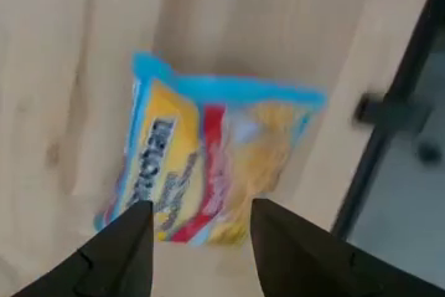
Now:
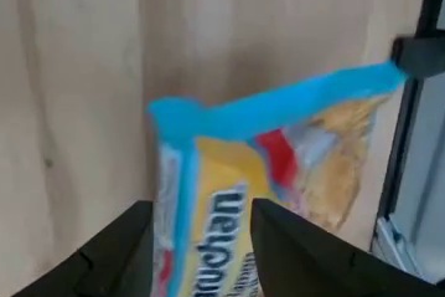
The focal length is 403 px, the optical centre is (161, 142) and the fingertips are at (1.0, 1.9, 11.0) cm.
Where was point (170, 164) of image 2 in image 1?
[134, 89]
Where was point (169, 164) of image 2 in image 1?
[134, 89]
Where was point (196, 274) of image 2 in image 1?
[137, 176]
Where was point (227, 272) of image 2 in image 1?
[156, 182]
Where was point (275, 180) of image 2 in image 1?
[204, 131]
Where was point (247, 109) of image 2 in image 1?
[203, 78]
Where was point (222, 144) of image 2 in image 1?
[173, 87]
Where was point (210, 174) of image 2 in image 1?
[155, 103]
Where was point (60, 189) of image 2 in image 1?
[78, 100]
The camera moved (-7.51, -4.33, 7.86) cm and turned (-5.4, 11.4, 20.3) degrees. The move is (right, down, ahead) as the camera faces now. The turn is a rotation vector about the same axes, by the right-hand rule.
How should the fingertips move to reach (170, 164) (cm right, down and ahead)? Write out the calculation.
Same point in image 1: (134, 89)
Lens distortion: small
Without the rotation = (134, 89) rotated by (5.4, -11.4, -20.3) degrees = (27, 76)
Parallax in x = 27 - 170 = -143 px
Pixels from centre = 27 - 161 = -134 px
Depth = (focal length × move right - pixels from centre × move ahead) / parallax = (403 × (-7.51) - (-134) × 7.86) / (-143) = (-3026.53 - (-1053.24)) / (-143) = -1973.29 / (-143) = 13.8 cm
Right of the camera = (x - centre x) × depth / focal length = (170 - 161) × 13.8 / 403 = 0.3 cm
Down from the camera = (y - centre y) × depth / focal length = (164 - 142) × 13.8 / 403 = 0.8 cm
Offset = (right, down, depth) - fingertips = (0.3, 0.8, 13.8) - (1.0, 1.9, 11.0) = (-0.7, -1.1, 2.8) cm
Would the fingertips close on that exact spot? no
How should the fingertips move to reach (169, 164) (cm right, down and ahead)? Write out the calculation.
Same point in image 1: (134, 89)
Lens distortion: small
Without the rotation = (134, 89) rotated by (5.4, -11.4, -20.3) degrees = (27, 76)
Parallax in x = 27 - 169 = -142 px
Pixels from centre = 27 - 161 = -134 px
Depth = (focal length × move right - pixels from centre × move ahead) / parallax = (403 × (-7.51) - (-134) × 7.86) / (-142) = (-3026.53 - (-1053.24)) / (-142) = -1973.29 / (-142) = 13.9 cm
Right of the camera = (x - centre x) × depth / focal length = (169 - 161) × 13.9 / 403 = 0.3 cm
Down from the camera = (y - centre y) × depth / focal length = (164 - 142) × 13.9 / 403 = 0.8 cm
Offset = (right, down, depth) - fingertips = (0.3, 0.8, 13.9) - (1.0, 1.9, 11.0) = (-0.7, -1.1, 2.9) cm
Would the fingertips close on that exact spot? no
